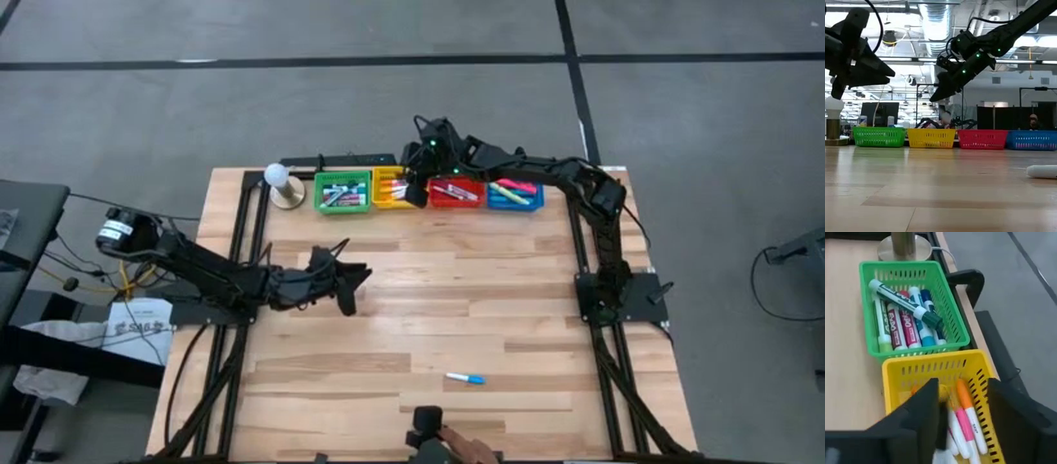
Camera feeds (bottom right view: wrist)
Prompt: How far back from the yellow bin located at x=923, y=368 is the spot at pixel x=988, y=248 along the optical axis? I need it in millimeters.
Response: 1852

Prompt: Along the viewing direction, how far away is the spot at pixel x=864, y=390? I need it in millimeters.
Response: 247

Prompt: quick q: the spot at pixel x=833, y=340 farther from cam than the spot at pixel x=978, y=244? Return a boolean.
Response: false

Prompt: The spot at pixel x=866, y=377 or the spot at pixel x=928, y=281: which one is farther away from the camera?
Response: spot at pixel x=928, y=281

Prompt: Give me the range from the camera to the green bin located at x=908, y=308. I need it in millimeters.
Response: 282

